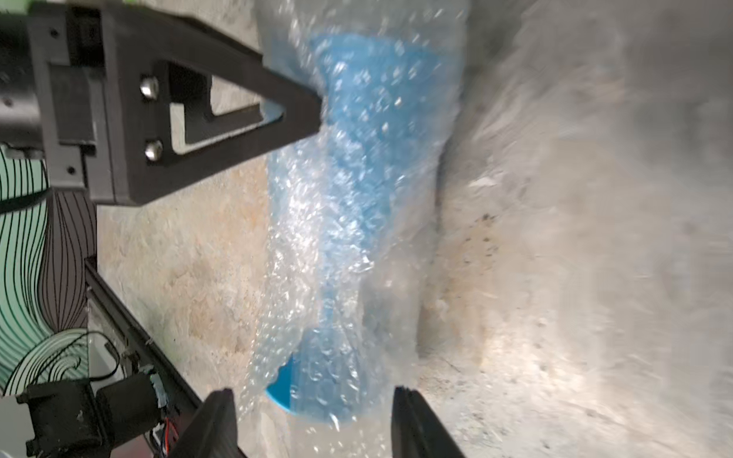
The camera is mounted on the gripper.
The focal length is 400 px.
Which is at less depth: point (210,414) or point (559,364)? point (210,414)
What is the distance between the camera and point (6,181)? about 511 mm
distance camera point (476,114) about 196 mm
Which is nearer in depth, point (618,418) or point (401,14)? point (401,14)
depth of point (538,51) about 177 mm
